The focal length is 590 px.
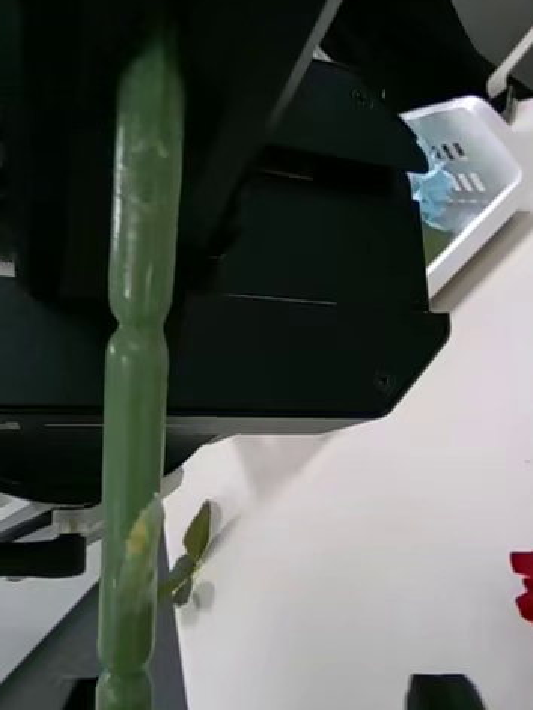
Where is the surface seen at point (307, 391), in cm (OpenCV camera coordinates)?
(0.7, 0.6, 9.9)

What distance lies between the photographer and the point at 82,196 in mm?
71

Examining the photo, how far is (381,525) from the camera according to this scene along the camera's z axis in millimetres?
444

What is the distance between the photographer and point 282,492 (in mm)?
582

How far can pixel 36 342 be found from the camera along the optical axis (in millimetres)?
85

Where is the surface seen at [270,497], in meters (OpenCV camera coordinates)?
(0.004, 0.145, 0.592)

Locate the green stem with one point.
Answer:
(137, 412)

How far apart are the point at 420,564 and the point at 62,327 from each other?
14.24 inches

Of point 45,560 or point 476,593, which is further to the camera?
point 476,593

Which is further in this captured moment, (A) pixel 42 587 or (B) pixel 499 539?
(A) pixel 42 587

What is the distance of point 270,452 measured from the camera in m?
0.659

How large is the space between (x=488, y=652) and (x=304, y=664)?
14.2cm

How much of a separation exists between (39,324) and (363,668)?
357 millimetres

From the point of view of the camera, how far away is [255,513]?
1.948 ft

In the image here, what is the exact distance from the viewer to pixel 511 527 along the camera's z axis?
1.178ft

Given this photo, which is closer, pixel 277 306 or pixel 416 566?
pixel 277 306

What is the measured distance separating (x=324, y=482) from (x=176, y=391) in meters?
0.468

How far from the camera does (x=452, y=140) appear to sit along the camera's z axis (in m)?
0.640
